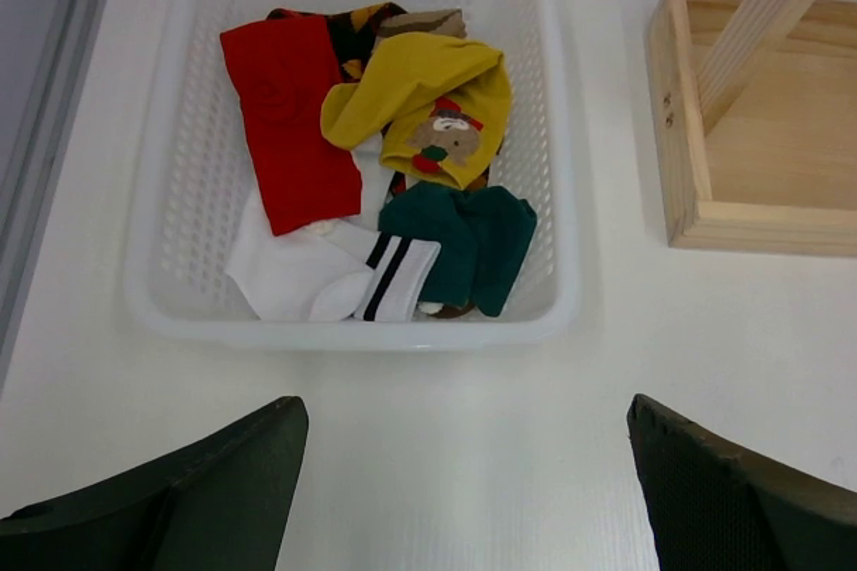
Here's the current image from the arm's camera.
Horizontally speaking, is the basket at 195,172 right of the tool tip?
No.
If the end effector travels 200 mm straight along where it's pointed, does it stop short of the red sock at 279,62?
Yes.
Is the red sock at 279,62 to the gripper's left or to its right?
Relative to my fingers, the red sock at 279,62 is on my left.
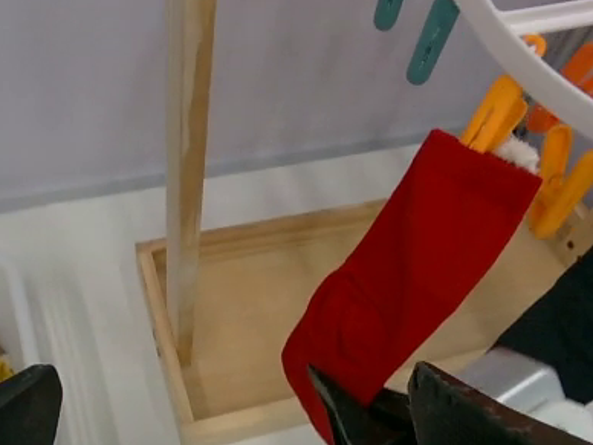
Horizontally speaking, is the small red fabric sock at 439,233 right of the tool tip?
Yes.
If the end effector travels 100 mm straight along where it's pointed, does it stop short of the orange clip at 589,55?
Yes.
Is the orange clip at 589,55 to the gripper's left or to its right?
Relative to my fingers, the orange clip at 589,55 is on my right.
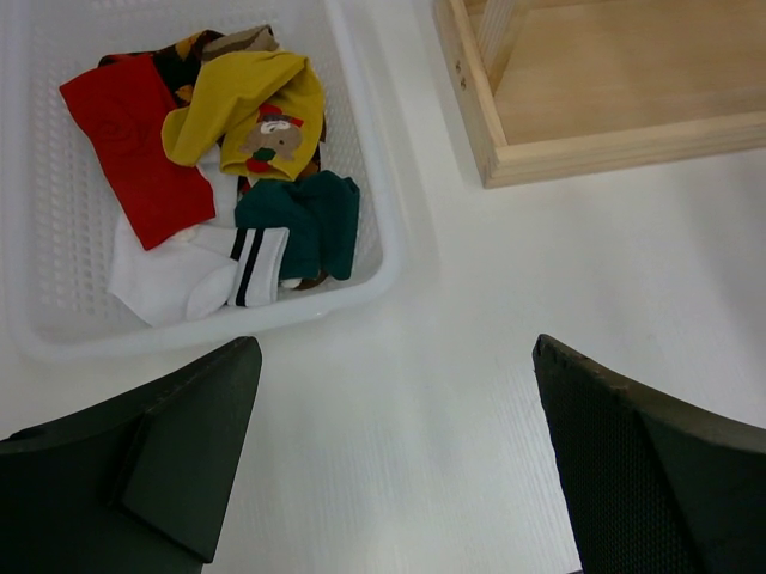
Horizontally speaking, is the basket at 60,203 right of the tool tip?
No.
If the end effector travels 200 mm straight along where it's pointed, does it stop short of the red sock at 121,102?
Yes.
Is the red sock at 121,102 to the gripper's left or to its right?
Relative to my fingers, the red sock at 121,102 is on my left.
